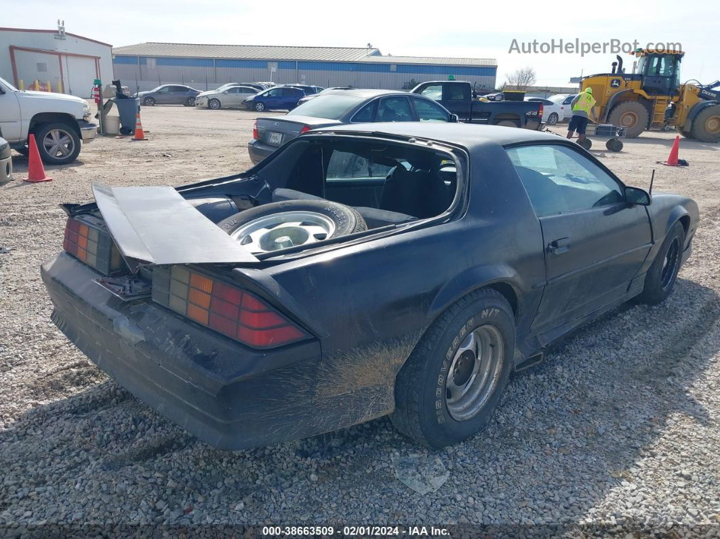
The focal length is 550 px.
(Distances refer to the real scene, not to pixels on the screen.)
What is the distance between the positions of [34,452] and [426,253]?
202 cm

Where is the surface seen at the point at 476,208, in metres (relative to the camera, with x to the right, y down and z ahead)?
(0.58, -0.30, 2.72)

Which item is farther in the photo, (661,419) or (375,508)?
(661,419)

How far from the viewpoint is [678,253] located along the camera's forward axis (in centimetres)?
466

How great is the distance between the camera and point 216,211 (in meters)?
3.40

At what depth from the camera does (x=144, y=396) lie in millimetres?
2355

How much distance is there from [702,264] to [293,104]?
86.9 ft

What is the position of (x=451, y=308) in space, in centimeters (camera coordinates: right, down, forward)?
(42, 18, 251)

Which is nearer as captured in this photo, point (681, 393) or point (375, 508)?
point (375, 508)

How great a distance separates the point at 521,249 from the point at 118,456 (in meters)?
2.20

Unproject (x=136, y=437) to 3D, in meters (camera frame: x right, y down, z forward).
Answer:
(-1.09, 0.82, 2.68)

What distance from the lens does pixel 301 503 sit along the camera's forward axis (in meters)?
2.31

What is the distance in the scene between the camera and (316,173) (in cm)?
392

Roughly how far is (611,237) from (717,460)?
1.42 metres

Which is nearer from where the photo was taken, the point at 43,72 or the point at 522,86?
the point at 43,72

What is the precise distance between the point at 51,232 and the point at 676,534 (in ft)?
20.1

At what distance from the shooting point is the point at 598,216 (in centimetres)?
343

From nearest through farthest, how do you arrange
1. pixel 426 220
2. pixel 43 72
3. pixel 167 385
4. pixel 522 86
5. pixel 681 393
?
pixel 167 385 → pixel 426 220 → pixel 681 393 → pixel 43 72 → pixel 522 86

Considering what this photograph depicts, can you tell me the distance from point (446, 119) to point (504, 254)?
8031 millimetres

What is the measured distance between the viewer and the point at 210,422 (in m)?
2.07

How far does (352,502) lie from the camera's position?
91.4 inches

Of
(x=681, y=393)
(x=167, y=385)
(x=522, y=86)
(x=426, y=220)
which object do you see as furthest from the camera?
(x=522, y=86)

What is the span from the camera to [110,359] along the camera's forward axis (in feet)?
8.35
